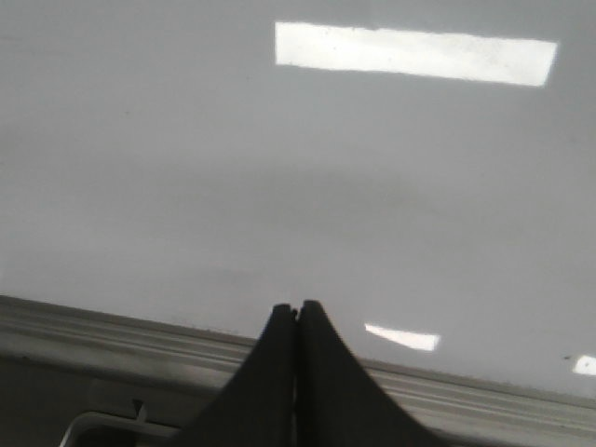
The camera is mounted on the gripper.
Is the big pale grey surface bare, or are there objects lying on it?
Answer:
The surface is bare, with no objects lying on it.
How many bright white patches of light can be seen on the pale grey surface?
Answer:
There are three bright white patches.
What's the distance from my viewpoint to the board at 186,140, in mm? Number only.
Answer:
165
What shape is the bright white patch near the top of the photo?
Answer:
It is a long, thin four-sided strip, close to a rectangle.
